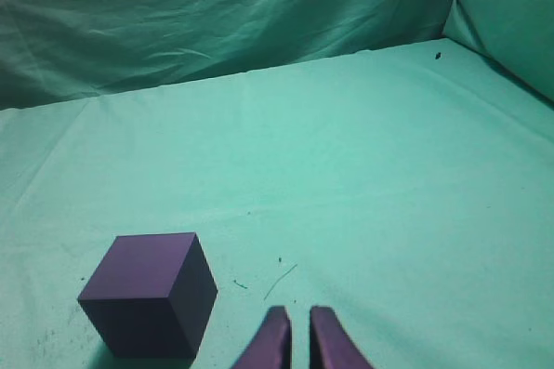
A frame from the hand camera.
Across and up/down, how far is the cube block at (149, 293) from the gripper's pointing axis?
left by 77 mm and down by 71 mm

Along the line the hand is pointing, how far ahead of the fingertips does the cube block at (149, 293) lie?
107 mm

